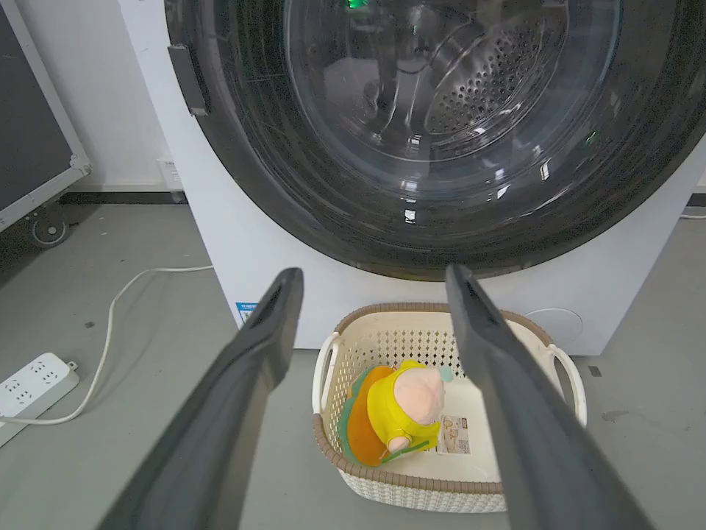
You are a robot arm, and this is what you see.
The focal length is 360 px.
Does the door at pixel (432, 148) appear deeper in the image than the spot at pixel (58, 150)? No.
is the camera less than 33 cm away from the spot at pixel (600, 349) No.
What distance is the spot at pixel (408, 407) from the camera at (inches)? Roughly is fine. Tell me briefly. Along the camera's viewing axis, the spot at pixel (408, 407) is 17 in out.
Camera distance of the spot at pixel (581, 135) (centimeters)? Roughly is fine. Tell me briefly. The spot at pixel (581, 135) sits 34 cm from the camera.
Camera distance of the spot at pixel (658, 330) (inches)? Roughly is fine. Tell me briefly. In this image, the depth of the spot at pixel (658, 330) is roughly 25 in.
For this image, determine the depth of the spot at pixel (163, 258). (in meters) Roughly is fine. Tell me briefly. The spot at pixel (163, 258) is at a depth of 0.94 m.
